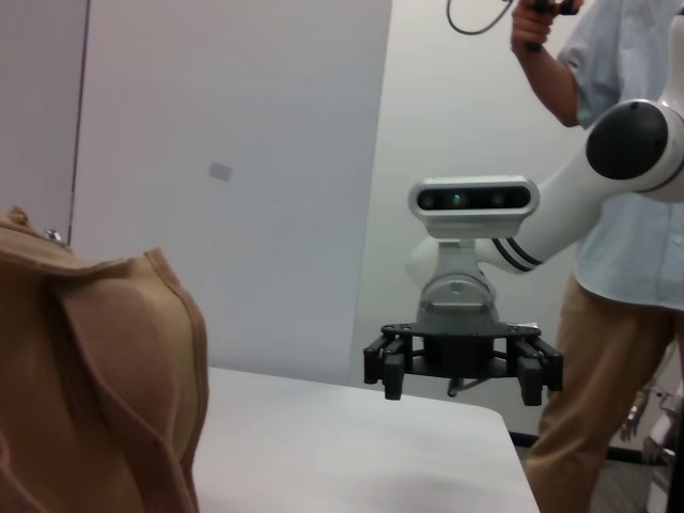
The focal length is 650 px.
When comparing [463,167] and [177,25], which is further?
[463,167]

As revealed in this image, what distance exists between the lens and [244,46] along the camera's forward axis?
0.90 meters

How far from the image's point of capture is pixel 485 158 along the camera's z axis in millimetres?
2246

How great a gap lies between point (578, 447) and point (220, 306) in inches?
29.04

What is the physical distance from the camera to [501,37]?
2.19 meters

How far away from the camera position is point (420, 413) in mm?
846

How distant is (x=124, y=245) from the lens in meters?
0.96

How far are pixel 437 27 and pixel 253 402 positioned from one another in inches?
68.10

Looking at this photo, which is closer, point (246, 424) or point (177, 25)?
point (246, 424)

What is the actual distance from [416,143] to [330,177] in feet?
4.53

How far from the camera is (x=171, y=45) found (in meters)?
0.91

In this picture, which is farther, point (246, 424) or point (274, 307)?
point (274, 307)

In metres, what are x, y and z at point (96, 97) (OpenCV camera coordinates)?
(-0.337, -0.229, 0.930)

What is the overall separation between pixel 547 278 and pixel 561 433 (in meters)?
1.16

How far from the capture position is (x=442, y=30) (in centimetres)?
219.4

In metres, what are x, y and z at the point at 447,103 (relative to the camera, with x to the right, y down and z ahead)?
(0.382, -0.533, 2.225)

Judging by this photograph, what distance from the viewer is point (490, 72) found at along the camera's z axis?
7.244ft

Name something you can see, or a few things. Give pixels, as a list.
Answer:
- person [620, 246]
